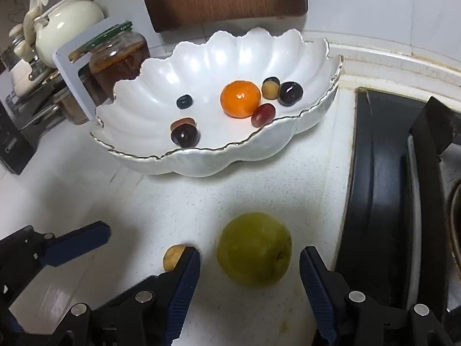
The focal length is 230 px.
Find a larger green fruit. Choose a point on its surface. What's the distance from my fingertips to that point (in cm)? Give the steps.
Where the fingertips would meet: at (251, 252), depth ≈ 12.9 cm
Larger green fruit: at (254, 249), depth ≈ 12.5 cm
Ahead = object depth - fingertip depth = 12.5 - 12.9 = -0.4 cm
Right of the fingertips ≈ 0.2 cm
Down from the fingertips ≈ -0.3 cm
Straight-line distance = sqrt(ahead^2 + right^2 + down^2) = sqrt((-0.4)^2 + 0.2^2 + (-0.3)^2) = 0.5 cm
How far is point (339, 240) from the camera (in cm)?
16.2
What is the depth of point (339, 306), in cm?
7.1
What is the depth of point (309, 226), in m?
0.173
